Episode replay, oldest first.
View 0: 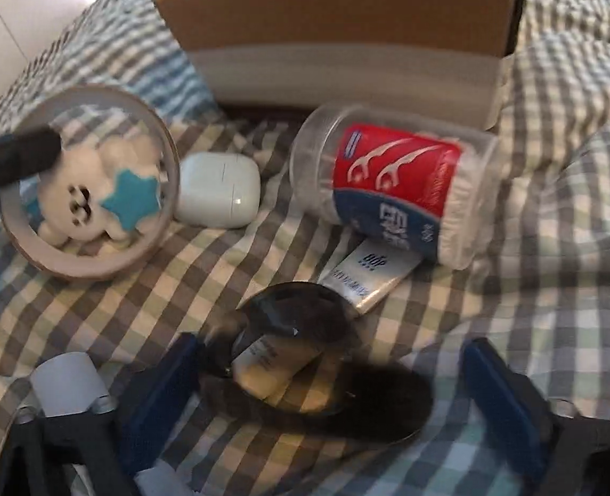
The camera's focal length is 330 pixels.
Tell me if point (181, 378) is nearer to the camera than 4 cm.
No.
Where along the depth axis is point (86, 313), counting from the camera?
11.8 cm.
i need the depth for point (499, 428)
7.1 cm.
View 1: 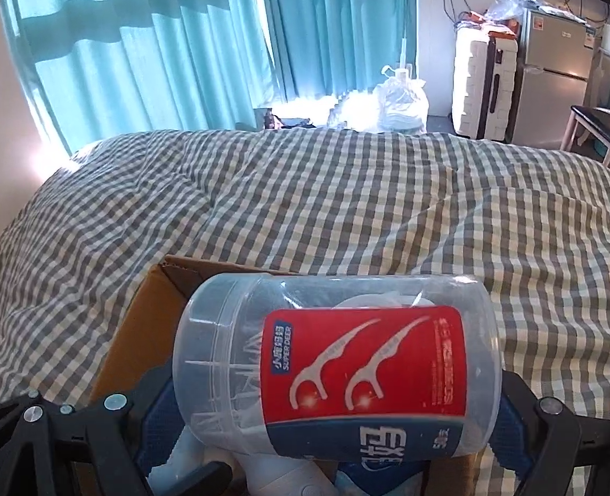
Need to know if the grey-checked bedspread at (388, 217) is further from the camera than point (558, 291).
Yes.
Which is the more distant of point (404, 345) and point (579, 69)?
Point (579, 69).
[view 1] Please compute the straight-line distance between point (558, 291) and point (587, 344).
5.8 cm.
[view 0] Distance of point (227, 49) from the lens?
15.4 cm.
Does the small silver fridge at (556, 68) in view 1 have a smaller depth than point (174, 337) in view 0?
No.
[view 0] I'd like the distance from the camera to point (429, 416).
10.3 cm.
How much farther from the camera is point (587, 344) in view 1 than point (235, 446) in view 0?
6.6 cm.
